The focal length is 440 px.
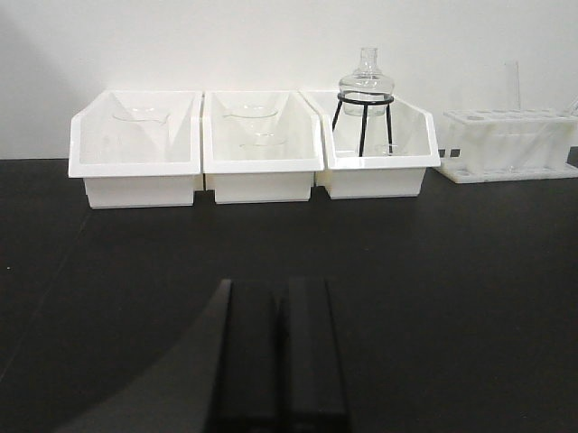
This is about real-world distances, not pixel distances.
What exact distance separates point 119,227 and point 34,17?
0.366 metres

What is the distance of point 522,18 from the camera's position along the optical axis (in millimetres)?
770

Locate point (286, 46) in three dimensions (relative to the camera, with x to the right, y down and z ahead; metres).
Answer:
(0.014, -0.244, 0.730)

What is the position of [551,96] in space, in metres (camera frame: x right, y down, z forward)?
(0.508, -0.186, 0.839)

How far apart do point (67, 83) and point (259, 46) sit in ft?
1.008

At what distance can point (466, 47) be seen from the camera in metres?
0.777

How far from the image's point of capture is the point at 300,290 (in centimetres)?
10.3

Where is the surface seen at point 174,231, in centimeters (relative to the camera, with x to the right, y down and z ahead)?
(-12.1, 4.1, 52.2)

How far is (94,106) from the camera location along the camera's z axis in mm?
618

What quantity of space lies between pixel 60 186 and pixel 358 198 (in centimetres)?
42.0

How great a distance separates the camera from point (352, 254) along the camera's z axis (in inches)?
19.10

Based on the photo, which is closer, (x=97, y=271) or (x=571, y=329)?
(x=571, y=329)

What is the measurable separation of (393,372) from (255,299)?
0.889 feet

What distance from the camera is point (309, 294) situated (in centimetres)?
10.1

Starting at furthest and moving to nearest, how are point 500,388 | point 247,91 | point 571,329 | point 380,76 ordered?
point 247,91, point 380,76, point 571,329, point 500,388

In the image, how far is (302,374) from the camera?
77 mm

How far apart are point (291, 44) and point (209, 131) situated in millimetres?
250

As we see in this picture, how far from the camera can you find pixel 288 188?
0.597m

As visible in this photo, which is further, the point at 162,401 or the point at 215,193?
the point at 215,193

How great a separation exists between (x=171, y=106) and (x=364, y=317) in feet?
1.591

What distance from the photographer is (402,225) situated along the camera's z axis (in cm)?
55.0

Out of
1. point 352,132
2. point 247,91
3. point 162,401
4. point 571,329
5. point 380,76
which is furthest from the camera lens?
point 247,91

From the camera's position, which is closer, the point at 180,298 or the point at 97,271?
the point at 180,298
